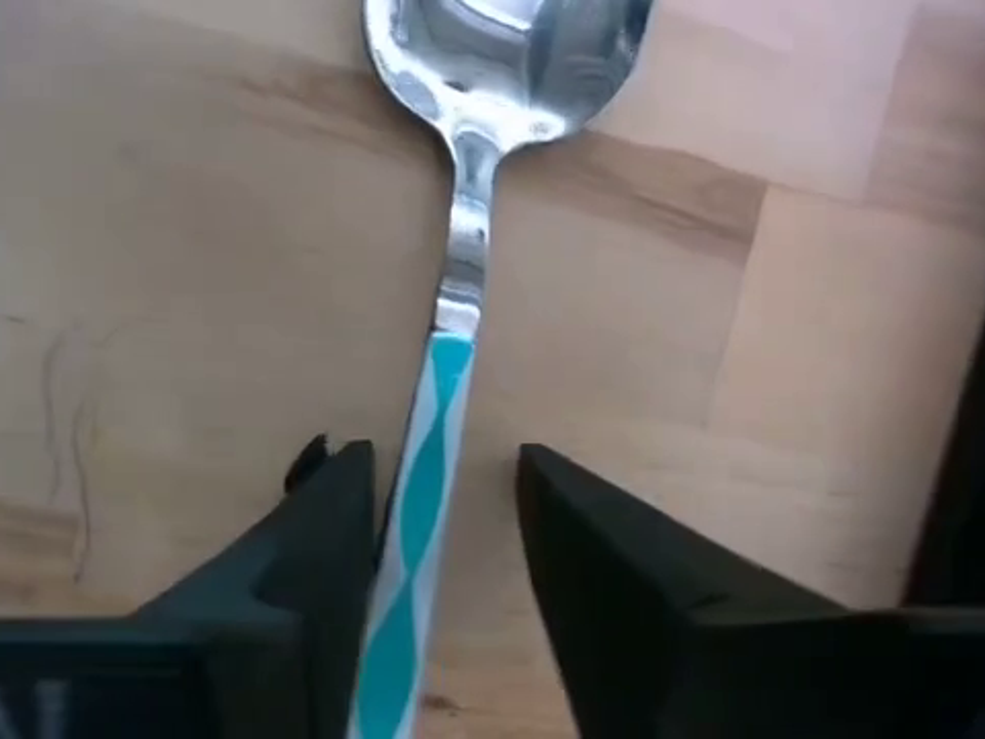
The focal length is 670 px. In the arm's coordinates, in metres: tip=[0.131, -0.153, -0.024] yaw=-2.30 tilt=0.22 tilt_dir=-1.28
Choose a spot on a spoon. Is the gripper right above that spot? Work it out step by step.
Spoon: pixel (458, 245)
Going straight down, the gripper lands at: (460, 480)
Error right in the image: about -0.003 m
Error up in the image: about 0.038 m
Image right, in the arm's axes = (cos(yaw), sin(yaw)) = (cos(-2.30), sin(-2.30)) = (-0.666, -0.746)
Image up, in the arm's axes = (-sin(yaw), cos(yaw)) = (0.746, -0.666)
Move = error right * image right + error up * image up = -0.003 * (-0.666, -0.746) + 0.038 * (0.746, -0.666) = (0.030, -0.023) m
Goal = tip + move = (0.131, -0.153) + (0.030, -0.023) = (0.161, -0.176) m
Distance to move = sqrt(0.030^2 + (-0.023)^2) = 0.038 m
Lined up (within 0.02 m)? 0.038 >= 0.02, so no
